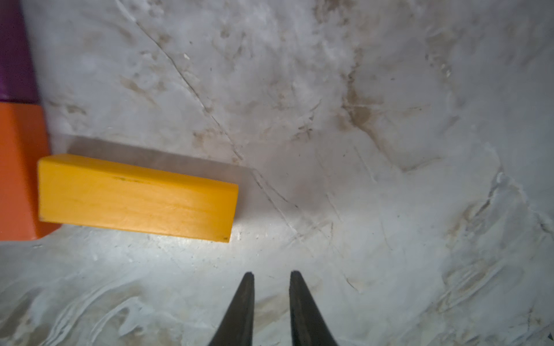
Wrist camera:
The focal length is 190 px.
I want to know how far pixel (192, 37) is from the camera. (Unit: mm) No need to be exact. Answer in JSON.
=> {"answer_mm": 98}
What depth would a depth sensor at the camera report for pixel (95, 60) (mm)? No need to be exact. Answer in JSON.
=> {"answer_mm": 94}
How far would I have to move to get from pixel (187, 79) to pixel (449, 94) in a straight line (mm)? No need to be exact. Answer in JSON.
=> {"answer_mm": 165}
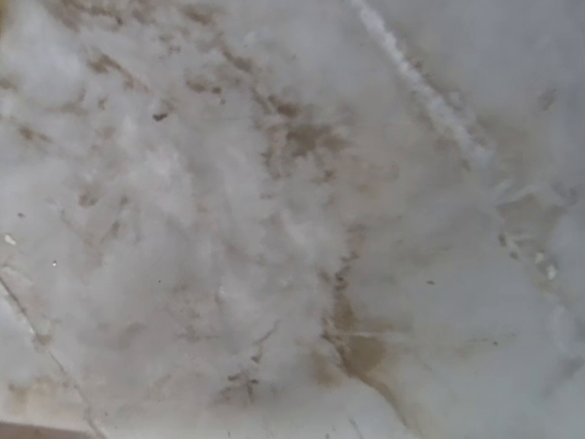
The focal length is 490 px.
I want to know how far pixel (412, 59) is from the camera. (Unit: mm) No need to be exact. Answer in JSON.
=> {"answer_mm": 156}
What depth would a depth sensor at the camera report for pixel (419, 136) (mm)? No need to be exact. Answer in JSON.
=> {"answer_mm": 157}
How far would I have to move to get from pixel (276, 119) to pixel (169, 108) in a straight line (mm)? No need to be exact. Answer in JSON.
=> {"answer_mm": 29}
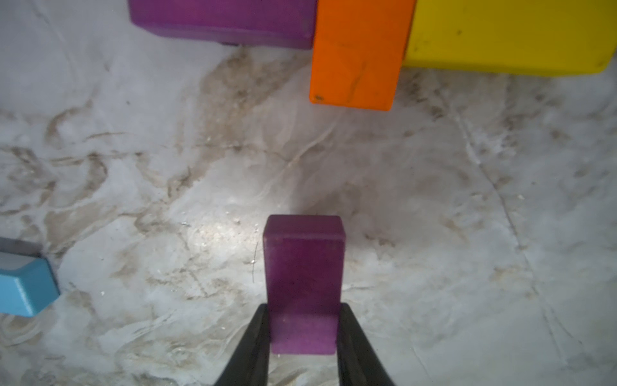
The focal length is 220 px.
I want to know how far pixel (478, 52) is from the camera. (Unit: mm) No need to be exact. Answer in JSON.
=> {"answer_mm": 67}
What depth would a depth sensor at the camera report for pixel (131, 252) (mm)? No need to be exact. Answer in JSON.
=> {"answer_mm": 120}
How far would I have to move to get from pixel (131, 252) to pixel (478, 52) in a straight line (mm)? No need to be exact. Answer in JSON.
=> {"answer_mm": 175}
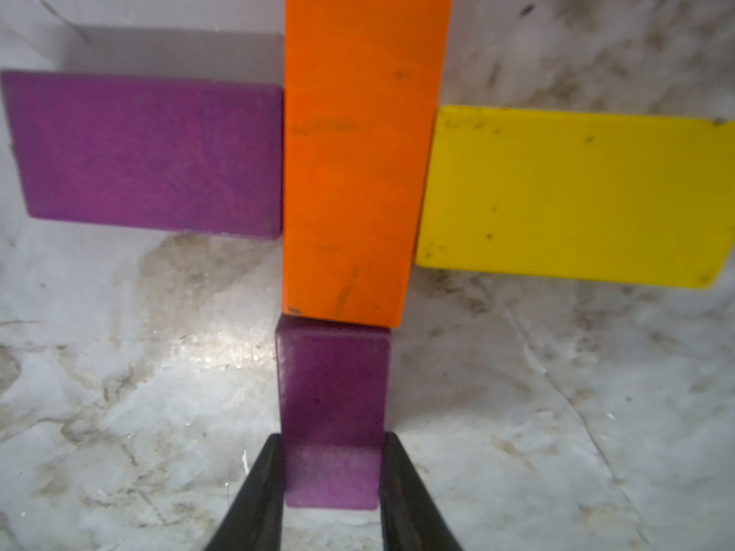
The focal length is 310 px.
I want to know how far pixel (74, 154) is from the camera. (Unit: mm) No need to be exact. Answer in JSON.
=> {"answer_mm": 58}
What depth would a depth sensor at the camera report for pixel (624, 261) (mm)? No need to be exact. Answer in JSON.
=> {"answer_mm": 70}
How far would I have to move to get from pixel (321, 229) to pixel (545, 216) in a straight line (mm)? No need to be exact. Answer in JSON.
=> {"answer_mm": 45}
